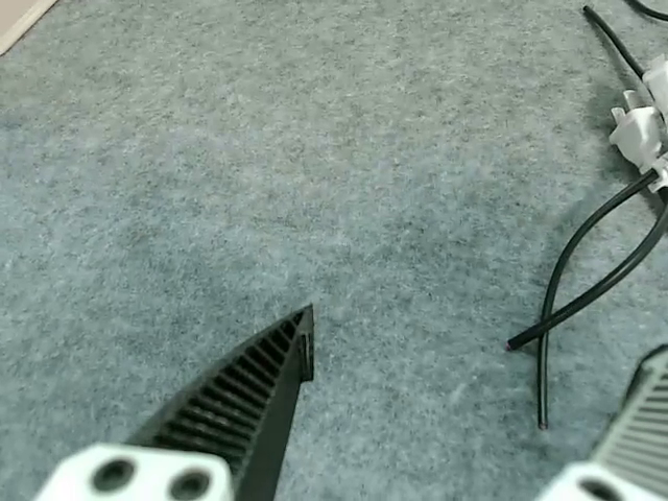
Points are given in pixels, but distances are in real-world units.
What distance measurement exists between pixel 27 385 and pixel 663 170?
0.30m

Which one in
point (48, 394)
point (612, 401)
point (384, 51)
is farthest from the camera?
point (384, 51)

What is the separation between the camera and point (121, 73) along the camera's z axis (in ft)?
1.01

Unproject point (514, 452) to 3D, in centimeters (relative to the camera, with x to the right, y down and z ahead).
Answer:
(6.8, 7.6, 18.0)

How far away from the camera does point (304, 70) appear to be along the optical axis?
290 millimetres

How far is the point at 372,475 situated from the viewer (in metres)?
0.18

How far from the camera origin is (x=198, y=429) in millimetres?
86

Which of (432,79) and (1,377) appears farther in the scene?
(432,79)

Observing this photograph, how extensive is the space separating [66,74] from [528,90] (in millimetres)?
292

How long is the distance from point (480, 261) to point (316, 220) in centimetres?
8.2

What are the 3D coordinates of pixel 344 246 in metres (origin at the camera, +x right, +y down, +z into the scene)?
(0.005, -0.002, 0.229)

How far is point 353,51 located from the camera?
29.2 centimetres

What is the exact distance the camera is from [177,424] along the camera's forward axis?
85 millimetres

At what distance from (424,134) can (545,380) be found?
13.8cm

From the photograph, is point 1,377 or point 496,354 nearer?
point 496,354

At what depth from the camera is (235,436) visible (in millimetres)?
87

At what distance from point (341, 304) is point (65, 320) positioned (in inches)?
5.31

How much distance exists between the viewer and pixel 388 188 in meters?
0.24

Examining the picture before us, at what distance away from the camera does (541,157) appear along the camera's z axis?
0.786ft

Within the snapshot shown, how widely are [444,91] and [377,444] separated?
0.628 ft

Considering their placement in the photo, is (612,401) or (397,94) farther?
(397,94)

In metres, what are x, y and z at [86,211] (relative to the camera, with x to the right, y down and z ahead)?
(-0.135, -0.022, 0.259)

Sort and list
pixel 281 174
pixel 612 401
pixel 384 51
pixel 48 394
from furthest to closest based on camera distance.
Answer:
pixel 384 51 → pixel 281 174 → pixel 48 394 → pixel 612 401
